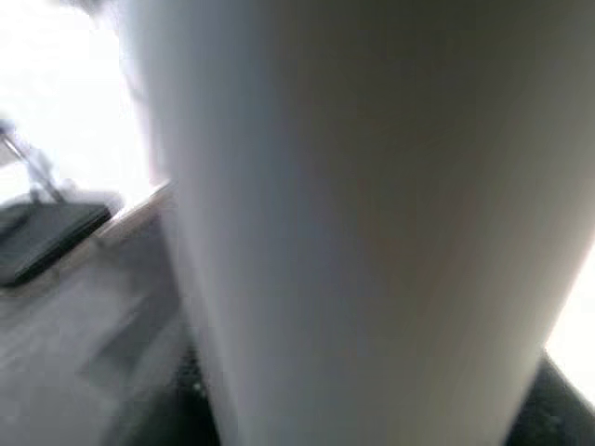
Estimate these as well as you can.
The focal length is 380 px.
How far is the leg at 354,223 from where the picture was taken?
approximately 4 cm
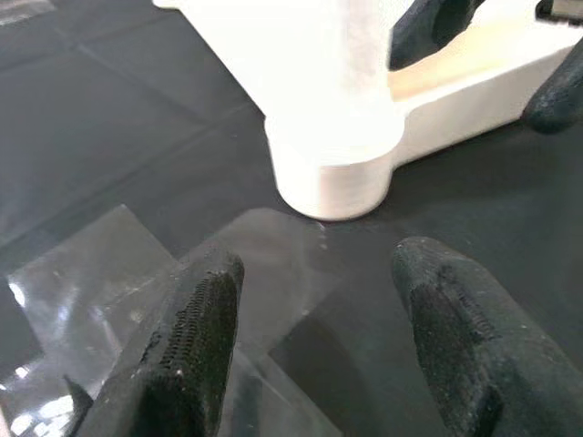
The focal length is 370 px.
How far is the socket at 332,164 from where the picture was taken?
approximately 16 cm
